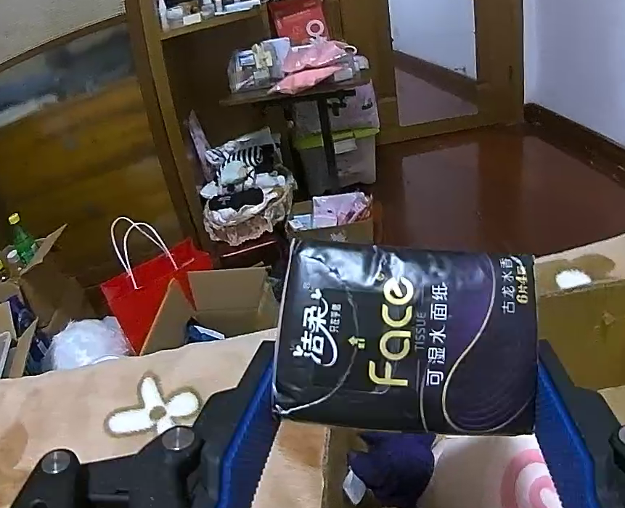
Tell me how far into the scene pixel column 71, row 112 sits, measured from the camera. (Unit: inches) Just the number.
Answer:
46.4
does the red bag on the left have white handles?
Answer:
yes, it does
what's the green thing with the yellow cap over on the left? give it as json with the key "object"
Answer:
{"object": "bottle"}
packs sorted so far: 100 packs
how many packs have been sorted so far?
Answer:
100 packs
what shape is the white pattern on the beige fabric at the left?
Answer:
it's shaped like a flower with four petals.
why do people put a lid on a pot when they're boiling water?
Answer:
it traps the heat so the water boils faster.
